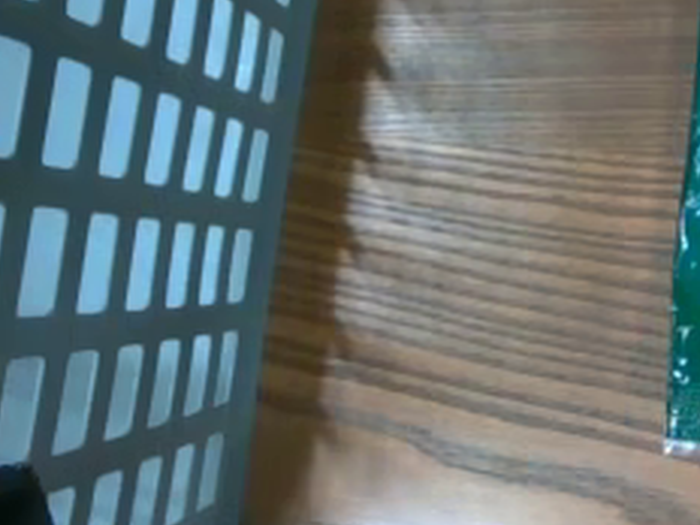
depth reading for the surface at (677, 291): 33.7 centimeters
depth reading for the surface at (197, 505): 36.6 centimeters
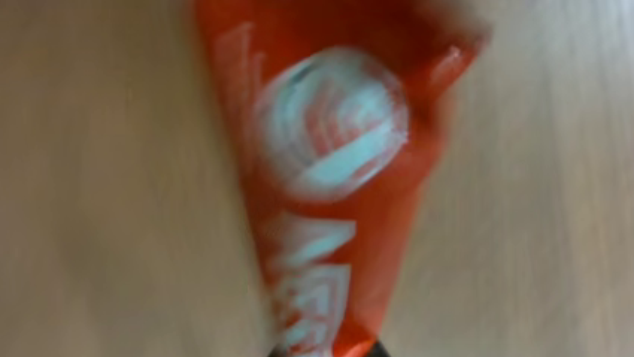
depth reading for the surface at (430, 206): 16.4 centimeters
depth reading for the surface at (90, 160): 16.8 centimeters
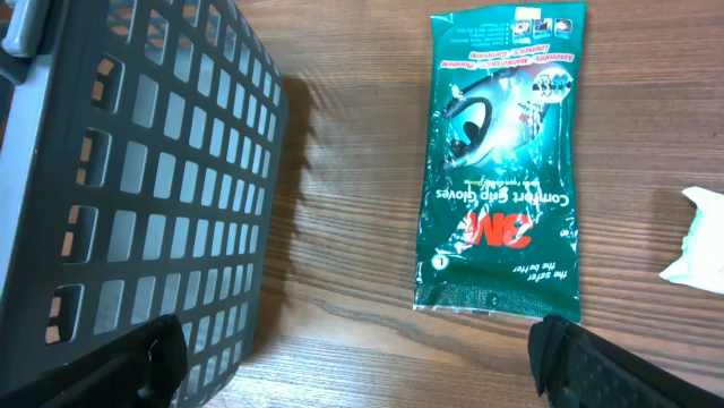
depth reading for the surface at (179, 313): 24.4 centimeters
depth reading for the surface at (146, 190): 20.1 centimeters
